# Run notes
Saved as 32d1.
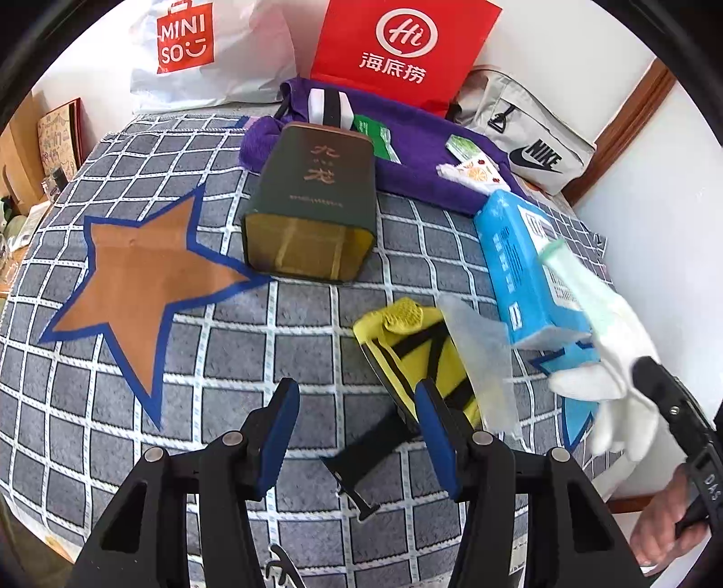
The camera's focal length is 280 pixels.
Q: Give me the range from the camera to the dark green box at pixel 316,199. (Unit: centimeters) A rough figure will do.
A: approximately 15 cm
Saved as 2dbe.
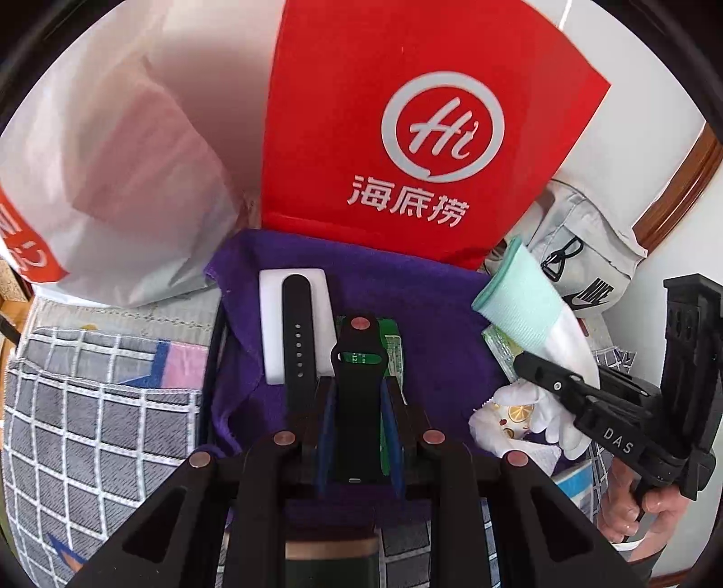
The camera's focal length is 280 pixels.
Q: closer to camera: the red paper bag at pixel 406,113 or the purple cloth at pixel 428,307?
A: the red paper bag
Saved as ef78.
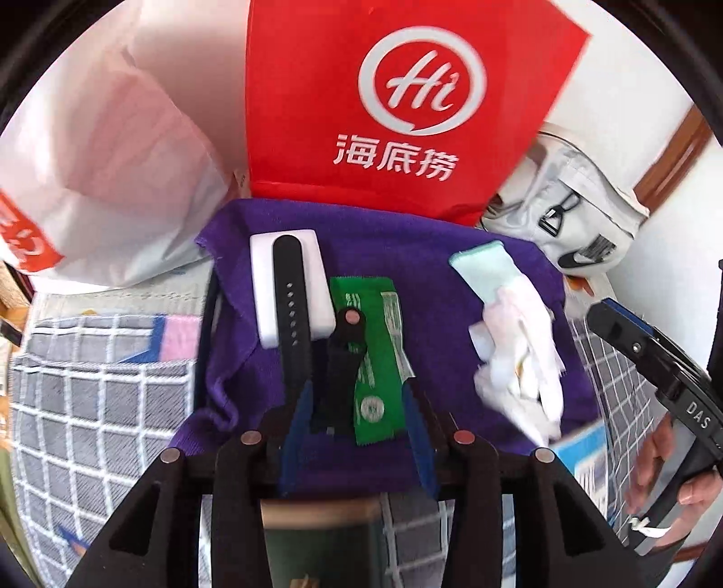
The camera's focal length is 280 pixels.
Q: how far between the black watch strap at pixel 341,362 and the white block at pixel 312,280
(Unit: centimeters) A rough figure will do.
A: approximately 6 cm
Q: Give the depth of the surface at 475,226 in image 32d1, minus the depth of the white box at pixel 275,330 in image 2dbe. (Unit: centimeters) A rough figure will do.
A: 11 cm
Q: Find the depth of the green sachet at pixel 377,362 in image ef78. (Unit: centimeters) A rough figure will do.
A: approximately 20 cm
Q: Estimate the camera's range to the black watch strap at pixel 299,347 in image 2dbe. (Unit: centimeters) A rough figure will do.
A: approximately 17 cm
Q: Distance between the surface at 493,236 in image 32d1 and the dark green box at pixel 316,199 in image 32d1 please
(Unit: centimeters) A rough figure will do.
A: approximately 19 cm
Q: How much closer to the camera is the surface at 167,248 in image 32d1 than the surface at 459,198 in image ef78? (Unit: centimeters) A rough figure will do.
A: 6 cm
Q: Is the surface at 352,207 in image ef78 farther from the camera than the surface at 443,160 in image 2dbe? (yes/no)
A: yes
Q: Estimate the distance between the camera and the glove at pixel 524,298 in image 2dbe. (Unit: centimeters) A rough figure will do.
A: approximately 17 cm
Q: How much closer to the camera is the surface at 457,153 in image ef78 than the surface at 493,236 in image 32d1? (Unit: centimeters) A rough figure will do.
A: 7 cm
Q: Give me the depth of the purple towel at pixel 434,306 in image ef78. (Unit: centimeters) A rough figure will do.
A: approximately 24 cm
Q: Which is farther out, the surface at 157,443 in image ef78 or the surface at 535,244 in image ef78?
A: the surface at 535,244 in image ef78
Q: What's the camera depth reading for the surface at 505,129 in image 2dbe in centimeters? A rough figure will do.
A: approximately 14 cm
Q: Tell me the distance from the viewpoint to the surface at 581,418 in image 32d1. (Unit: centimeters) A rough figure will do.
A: approximately 21 cm
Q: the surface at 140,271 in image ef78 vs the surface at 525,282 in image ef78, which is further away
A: the surface at 525,282 in image ef78
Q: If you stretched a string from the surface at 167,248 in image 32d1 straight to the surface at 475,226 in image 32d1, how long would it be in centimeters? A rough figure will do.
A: approximately 31 cm
